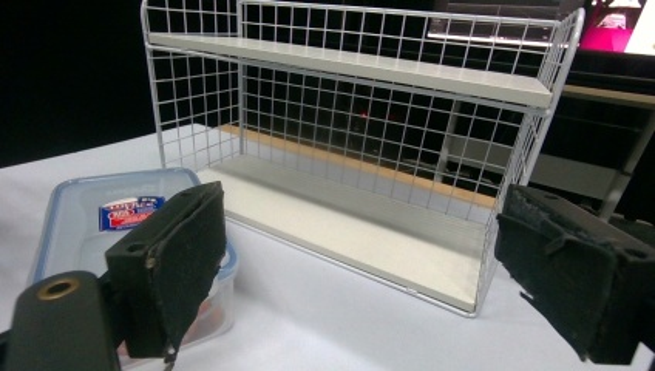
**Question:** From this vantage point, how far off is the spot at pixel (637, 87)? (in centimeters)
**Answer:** 107.4 centimeters from the camera.

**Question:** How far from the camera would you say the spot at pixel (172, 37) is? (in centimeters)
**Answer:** Somewhere near 35.8 centimeters.

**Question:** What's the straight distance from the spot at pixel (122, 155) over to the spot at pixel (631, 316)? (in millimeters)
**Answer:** About 632 millimeters, straight-line.

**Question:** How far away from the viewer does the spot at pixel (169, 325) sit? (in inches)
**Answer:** Somewhere near 2.6 inches.

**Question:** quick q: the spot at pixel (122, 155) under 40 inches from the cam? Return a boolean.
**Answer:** True

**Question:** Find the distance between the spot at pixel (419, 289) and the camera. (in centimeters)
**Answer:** Roughly 31.8 centimeters from the viewpoint.

